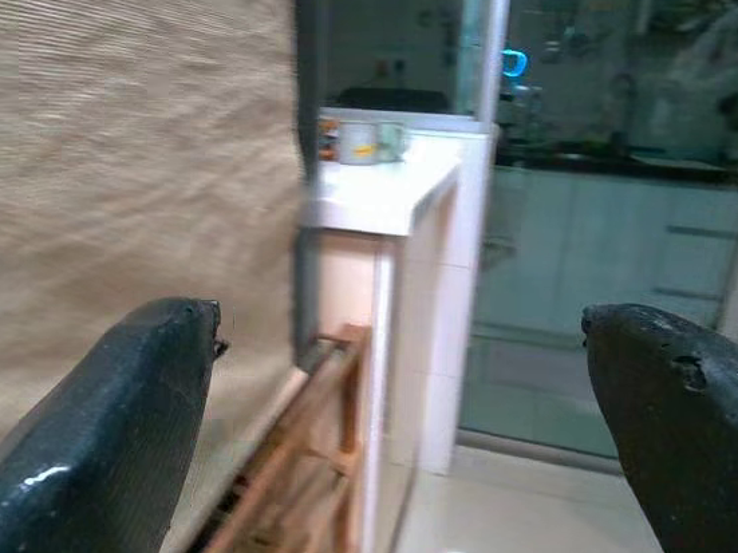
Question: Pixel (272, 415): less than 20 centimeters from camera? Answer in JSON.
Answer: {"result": false}

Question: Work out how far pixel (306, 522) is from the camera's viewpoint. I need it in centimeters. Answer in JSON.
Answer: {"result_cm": 62}

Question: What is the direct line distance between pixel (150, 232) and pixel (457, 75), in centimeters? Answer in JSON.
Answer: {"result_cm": 95}

